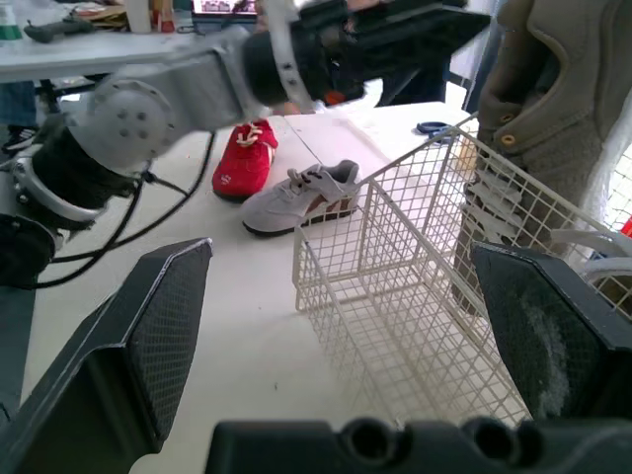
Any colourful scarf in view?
No
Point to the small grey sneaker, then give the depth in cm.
301,197, 47 cm
